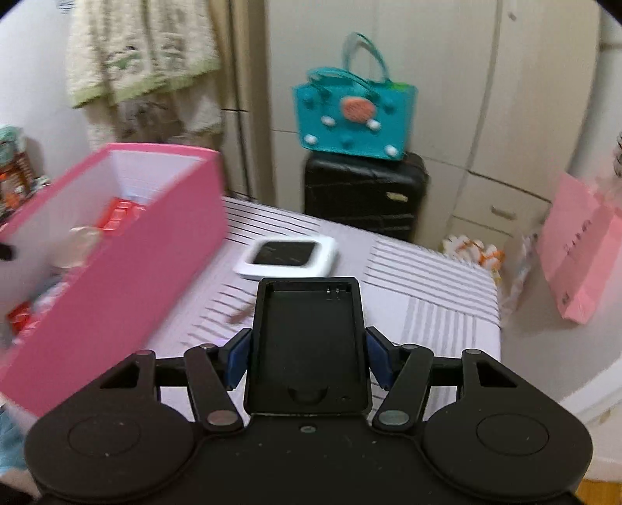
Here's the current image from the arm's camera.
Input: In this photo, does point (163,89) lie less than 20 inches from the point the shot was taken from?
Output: nope
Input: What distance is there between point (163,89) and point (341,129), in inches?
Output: roughly 26.6 inches
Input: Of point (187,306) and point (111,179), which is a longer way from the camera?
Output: point (111,179)
